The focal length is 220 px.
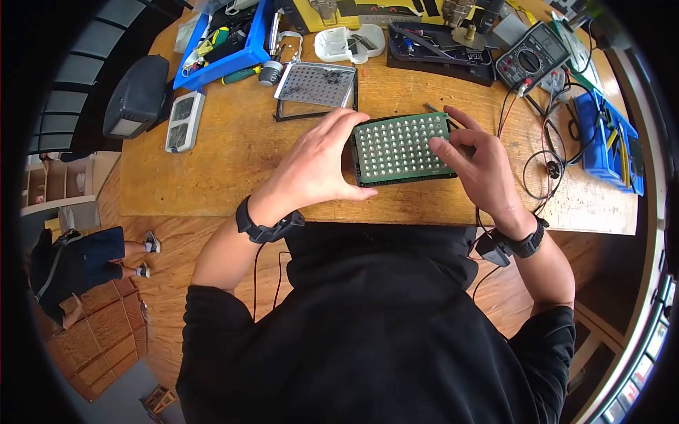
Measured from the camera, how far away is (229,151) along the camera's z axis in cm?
35.4

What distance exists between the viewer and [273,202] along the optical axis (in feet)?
0.816

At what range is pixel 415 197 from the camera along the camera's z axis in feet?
1.075

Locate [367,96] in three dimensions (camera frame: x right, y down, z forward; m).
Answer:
(0.024, -0.212, 0.308)

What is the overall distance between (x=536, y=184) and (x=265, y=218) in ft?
1.517

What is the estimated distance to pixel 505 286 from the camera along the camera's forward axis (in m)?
1.175

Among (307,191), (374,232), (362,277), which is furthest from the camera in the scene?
(374,232)

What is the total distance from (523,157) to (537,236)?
18.4 cm

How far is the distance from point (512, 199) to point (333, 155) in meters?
0.212

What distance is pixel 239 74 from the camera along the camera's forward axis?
0.307 metres

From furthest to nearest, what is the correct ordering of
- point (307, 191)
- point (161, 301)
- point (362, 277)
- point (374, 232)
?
1. point (161, 301)
2. point (374, 232)
3. point (362, 277)
4. point (307, 191)

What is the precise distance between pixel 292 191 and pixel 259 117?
207 millimetres

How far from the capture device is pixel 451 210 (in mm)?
324

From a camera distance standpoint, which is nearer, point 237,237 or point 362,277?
point 237,237

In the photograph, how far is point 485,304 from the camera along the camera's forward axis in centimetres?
113.3

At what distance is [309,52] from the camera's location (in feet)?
1.005

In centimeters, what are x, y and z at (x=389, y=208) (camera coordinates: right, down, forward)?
(5.7, -2.9, 33.7)

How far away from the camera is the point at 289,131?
0.334 metres

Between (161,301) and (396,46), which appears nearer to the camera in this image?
(396,46)

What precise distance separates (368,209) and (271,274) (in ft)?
3.768

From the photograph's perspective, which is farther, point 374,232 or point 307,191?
point 374,232

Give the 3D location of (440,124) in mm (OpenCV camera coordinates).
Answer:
(111, -129, 237)

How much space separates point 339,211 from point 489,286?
4.024ft
